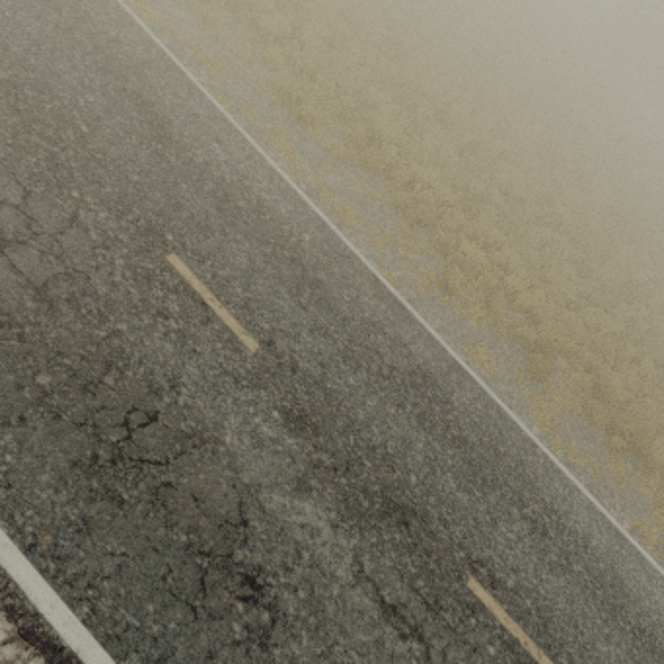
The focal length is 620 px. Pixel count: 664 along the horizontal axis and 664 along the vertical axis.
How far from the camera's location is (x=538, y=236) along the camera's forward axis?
1702 centimetres

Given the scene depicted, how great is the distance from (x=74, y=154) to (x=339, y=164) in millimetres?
6031

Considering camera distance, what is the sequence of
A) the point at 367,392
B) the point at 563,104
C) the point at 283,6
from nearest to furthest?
the point at 367,392 → the point at 283,6 → the point at 563,104

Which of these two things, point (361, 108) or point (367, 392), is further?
point (361, 108)

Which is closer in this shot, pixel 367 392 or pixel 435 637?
pixel 435 637

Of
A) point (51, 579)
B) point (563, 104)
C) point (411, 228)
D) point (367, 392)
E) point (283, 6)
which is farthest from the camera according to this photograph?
point (563, 104)

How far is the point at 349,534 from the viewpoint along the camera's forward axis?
7.90 metres

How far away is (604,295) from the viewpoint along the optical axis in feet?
57.3

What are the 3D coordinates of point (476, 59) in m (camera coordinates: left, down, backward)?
(-5.89, -11.12, -23.73)

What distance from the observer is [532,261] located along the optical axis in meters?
16.0

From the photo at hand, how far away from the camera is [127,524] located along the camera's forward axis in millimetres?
6555

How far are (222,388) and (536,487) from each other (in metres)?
5.70

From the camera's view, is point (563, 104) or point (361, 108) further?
point (563, 104)

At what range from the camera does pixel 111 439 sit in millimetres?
6886

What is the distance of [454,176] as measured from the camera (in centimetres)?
1577

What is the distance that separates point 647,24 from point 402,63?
1374 inches

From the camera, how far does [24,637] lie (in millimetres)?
5792

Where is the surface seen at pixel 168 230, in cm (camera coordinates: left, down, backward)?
(229, -148, -883)

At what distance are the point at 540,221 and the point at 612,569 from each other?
10181 mm

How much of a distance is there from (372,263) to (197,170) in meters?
3.70

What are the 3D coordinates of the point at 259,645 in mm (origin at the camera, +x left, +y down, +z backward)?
(677, 3010, -6689)

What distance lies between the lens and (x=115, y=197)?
8.60 m

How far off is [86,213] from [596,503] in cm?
972
